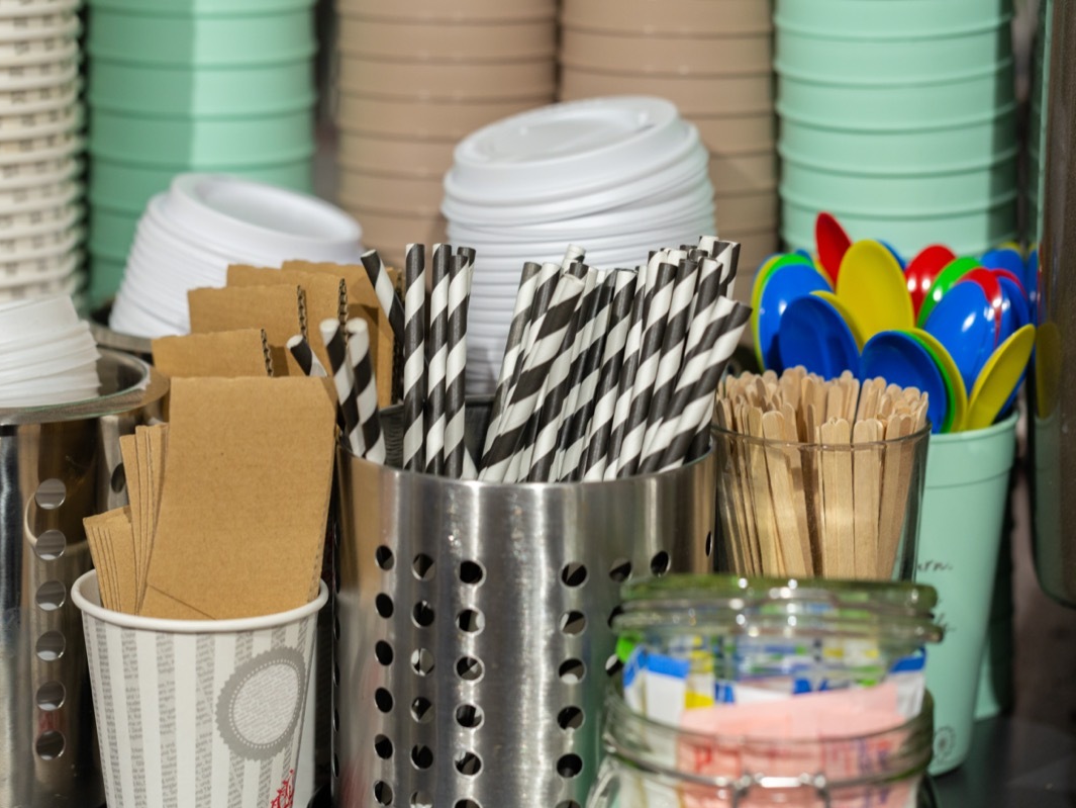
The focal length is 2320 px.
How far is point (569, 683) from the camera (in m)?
0.710
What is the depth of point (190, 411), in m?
0.715
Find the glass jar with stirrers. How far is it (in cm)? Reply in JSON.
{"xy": [819, 475], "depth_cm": 75.3}
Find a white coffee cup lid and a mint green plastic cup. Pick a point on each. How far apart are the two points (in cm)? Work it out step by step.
White coffee cup lid: pixel (569, 150), depth ~ 90.5 cm
Mint green plastic cup: pixel (962, 571), depth ~ 82.6 cm
Offset across the image ~ 20.9 cm
Depth offset = 90.5 - 82.6 = 7.9 cm
Total distance = sqrt(offset across the image**2 + depth offset**2) = sqrt(20.9**2 + 7.9**2) = 22.3 cm
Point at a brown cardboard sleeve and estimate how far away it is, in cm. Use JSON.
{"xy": [241, 497], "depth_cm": 72.1}
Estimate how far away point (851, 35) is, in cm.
91.3
